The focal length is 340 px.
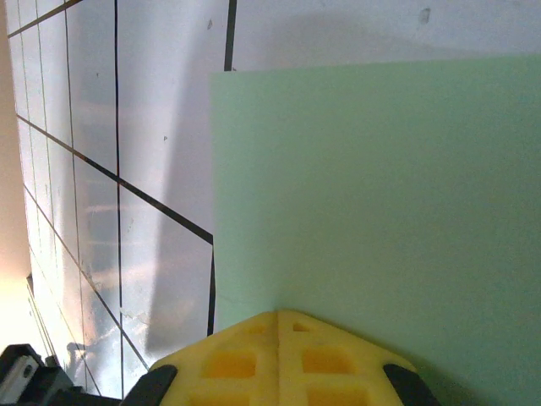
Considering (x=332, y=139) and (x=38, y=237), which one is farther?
(x=38, y=237)

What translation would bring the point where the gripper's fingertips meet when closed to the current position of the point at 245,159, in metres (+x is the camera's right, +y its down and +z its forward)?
(-0.009, -0.048, 0.000)

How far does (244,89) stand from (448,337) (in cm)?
7.4

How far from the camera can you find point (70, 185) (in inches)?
10.92

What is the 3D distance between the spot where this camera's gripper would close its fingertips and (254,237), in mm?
27

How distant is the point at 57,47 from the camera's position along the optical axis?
257mm

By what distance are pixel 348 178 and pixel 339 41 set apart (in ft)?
0.101

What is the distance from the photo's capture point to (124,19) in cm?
15.8

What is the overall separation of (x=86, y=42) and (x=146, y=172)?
0.367 feet

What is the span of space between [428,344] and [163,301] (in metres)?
0.128

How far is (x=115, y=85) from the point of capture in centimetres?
17.6

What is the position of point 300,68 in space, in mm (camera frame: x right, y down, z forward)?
(7, -32, 78)

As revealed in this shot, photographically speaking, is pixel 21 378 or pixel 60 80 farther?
pixel 60 80

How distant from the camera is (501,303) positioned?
0.180ft

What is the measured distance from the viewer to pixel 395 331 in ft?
0.227

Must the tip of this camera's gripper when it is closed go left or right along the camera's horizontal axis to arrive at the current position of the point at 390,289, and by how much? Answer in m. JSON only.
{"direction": "right", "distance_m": 0.023}

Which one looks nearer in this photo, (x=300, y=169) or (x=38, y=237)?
(x=300, y=169)

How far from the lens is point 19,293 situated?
60.5 cm

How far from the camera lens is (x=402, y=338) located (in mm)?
68

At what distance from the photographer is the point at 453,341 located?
0.061 m

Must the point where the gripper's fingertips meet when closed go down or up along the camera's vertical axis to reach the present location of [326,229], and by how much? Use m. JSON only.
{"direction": "up", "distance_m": 0.029}

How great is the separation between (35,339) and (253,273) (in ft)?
2.337

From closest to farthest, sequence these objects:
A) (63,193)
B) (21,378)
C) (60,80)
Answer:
(21,378) → (60,80) → (63,193)

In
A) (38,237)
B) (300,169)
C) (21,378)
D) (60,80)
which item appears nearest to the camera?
(300,169)

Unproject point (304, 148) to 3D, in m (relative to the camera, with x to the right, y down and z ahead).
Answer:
(0.008, -0.013, 0.078)

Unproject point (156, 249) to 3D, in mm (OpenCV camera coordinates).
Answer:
(-54, 20, 160)
